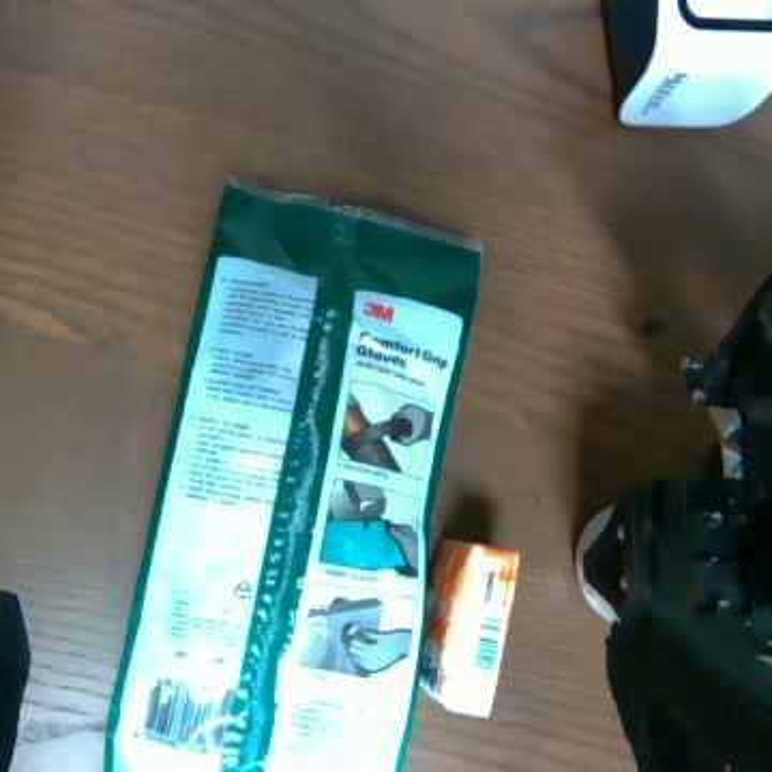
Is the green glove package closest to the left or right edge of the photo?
Left.
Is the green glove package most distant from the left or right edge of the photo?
Right.
